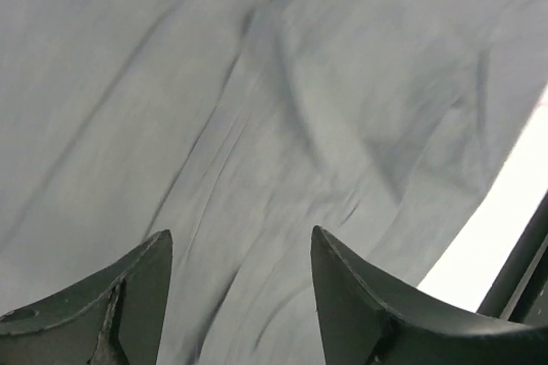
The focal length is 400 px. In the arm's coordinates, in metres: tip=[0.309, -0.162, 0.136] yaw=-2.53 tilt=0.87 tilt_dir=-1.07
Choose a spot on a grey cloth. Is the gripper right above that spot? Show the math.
Grey cloth: pixel (233, 96)
Where the gripper would land: (219, 215)
Error right in the picture ≈ 0.009 m
Error up in the picture ≈ 0.078 m
Picture right, in the arm's axes = (cos(yaw), sin(yaw)) = (cos(-2.53), sin(-2.53)) = (-0.819, -0.574)
Picture up, in the arm's axes = (-sin(yaw), cos(yaw)) = (0.574, -0.819)
Move = error right × picture right + error up × picture up = 0.009 × (-0.819, -0.574) + 0.078 × (0.574, -0.819) = (0.037, -0.069) m
Target = tip + move = (0.309, -0.162) + (0.037, -0.069) = (0.346, -0.231) m
Distance to move = √(0.037² + (-0.069)²) = 0.078 m
Lined up (within 0.02 m)? 0.078 ≥ 0.02, so no
